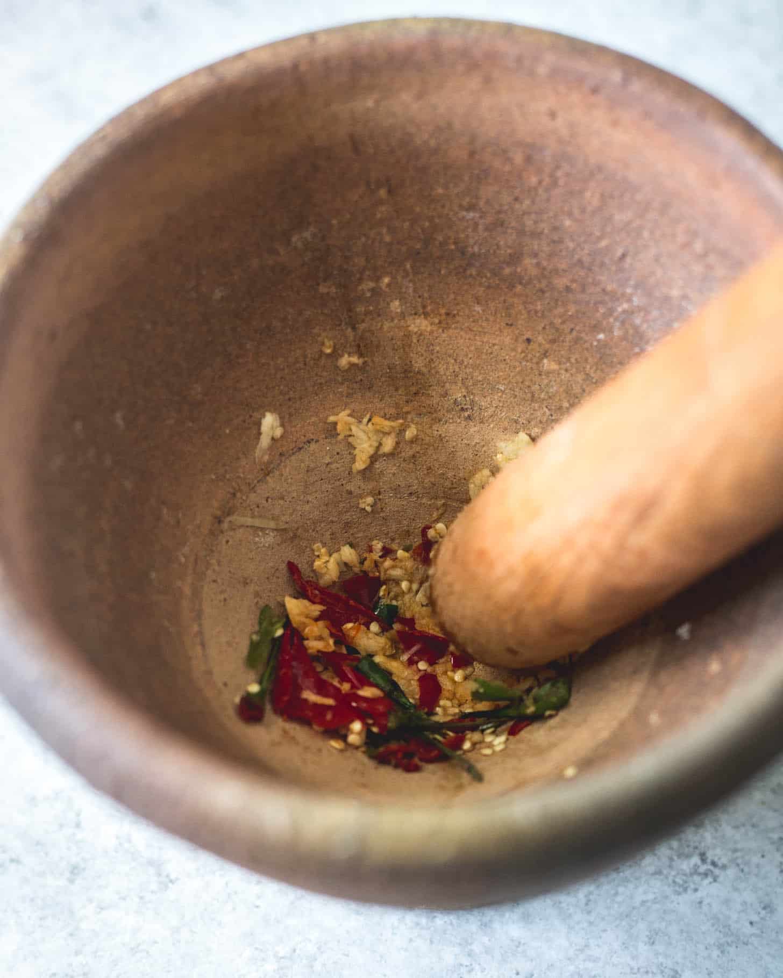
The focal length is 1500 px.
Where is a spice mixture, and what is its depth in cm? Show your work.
Position in the image: (386, 655)
Edges: (290, 573), (504, 746)
Span in pixels = sqrt((504 - 290)^2 + (746 - 573)^2) = 275 px
Physical span: about 4.8 cm
Distance from the camera = focal length * physical span / span in pixels = 1500 * 4.8 / 275 = 26.2 cm
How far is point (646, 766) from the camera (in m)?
0.198
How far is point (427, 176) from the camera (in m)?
0.254
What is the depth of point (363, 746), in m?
0.247
